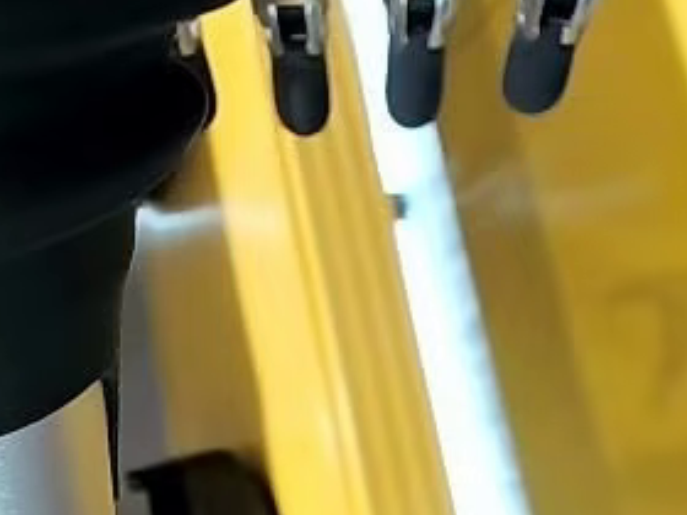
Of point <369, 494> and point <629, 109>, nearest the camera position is point <369, 494>.
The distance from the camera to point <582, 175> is 64.8cm.
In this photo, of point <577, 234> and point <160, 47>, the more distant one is point <577, 234>.
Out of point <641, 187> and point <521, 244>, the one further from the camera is point <521, 244>.
